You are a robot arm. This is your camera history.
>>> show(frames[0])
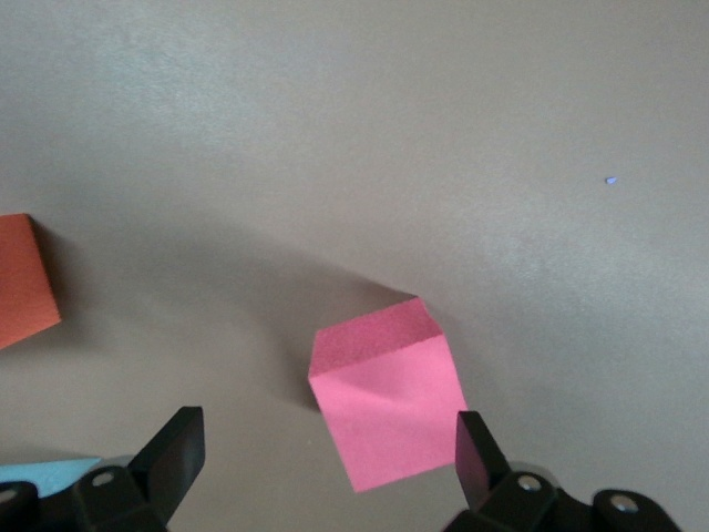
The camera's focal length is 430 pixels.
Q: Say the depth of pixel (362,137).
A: Pixel (362,137) sits about 21.5 cm away.
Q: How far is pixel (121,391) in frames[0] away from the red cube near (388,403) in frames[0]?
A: Estimated: 15.9 cm.
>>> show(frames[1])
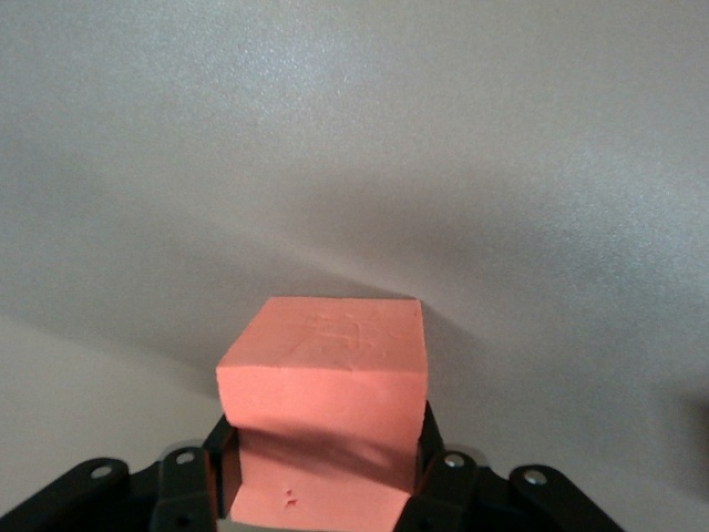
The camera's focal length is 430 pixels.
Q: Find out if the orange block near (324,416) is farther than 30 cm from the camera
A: no
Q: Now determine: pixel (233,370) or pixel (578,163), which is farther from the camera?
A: Pixel (578,163) is the farther one.
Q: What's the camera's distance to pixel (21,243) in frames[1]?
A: About 18.1 cm from the camera.
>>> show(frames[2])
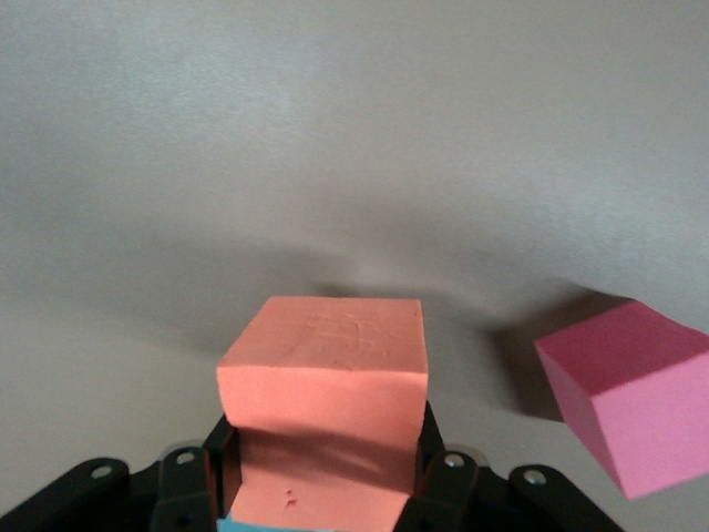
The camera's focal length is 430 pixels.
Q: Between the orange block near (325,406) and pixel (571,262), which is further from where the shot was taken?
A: Pixel (571,262), by depth.
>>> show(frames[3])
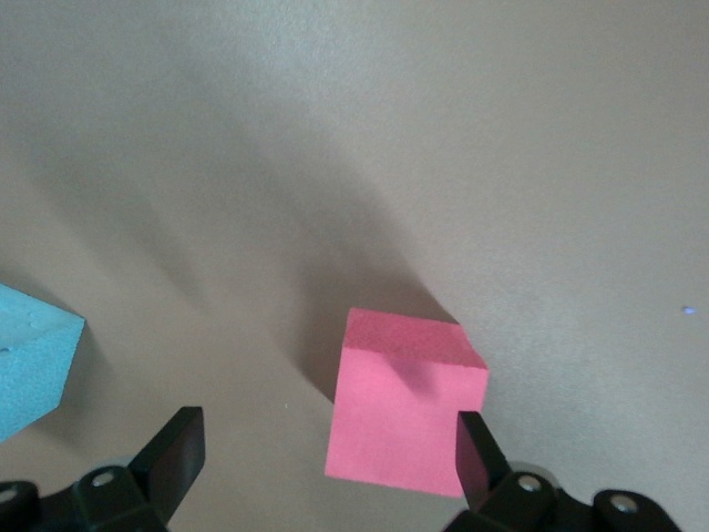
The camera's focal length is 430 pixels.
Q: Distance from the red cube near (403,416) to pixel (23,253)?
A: Best guess: 22.2 cm.
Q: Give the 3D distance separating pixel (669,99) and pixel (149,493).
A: They're about 26.2 cm apart.
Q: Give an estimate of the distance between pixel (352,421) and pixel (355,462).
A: Close to 1.9 cm.
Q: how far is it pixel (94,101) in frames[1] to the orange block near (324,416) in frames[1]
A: Roughly 14.5 cm.
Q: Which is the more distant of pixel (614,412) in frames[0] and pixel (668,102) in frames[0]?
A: Pixel (614,412) in frames[0] is further away.
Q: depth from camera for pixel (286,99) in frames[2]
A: Its depth is about 20.6 cm.
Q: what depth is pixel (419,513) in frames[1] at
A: It's 8.7 cm away.
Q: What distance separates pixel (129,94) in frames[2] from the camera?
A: Approximately 20.5 cm.
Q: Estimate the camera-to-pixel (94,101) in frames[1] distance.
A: Depth: 16.2 cm.
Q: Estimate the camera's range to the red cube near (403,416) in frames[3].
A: Its depth is about 17.4 cm.
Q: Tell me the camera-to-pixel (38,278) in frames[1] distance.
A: Looks like 18.5 cm.
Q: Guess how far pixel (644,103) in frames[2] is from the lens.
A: Its depth is about 20.7 cm.
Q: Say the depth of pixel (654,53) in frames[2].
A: 20.1 cm, roughly.
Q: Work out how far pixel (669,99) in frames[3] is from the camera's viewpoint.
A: That's 20.2 cm.
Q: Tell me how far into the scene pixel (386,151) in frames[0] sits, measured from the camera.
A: 21.7 cm or so.
